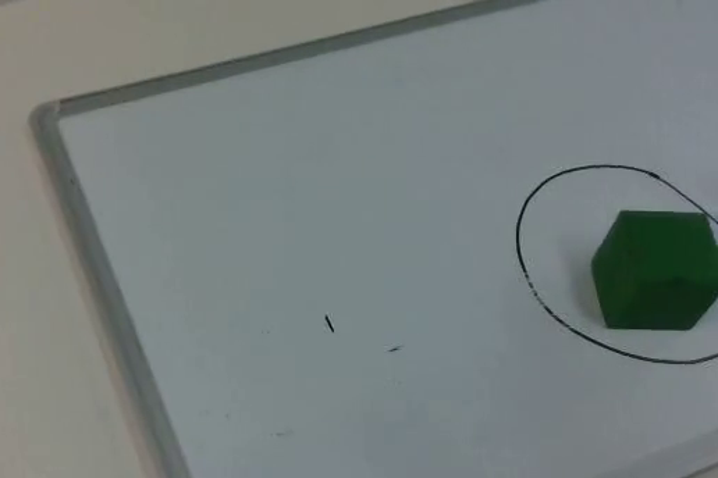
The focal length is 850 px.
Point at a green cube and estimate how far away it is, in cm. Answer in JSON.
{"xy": [654, 267], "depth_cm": 45.8}
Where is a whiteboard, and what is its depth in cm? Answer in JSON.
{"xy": [373, 416], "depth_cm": 45.7}
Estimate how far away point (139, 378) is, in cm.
46.5
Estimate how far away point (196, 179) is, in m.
0.55
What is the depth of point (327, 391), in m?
0.46
